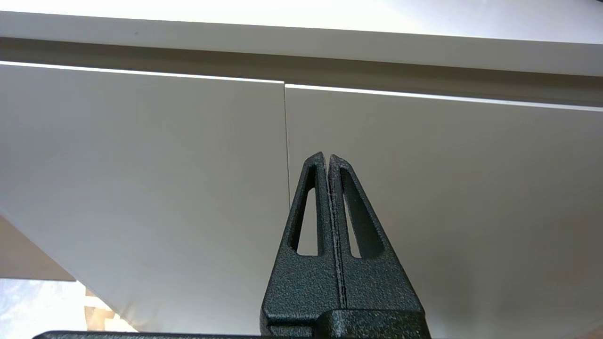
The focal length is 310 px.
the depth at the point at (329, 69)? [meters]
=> 0.256 meters
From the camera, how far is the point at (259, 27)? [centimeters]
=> 22.9 centimeters
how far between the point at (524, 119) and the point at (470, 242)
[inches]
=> 7.5 inches
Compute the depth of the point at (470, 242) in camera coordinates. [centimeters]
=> 39.1 centimeters
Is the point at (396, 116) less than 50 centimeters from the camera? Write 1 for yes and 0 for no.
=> 1
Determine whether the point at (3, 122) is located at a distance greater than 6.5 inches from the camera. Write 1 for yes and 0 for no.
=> 1
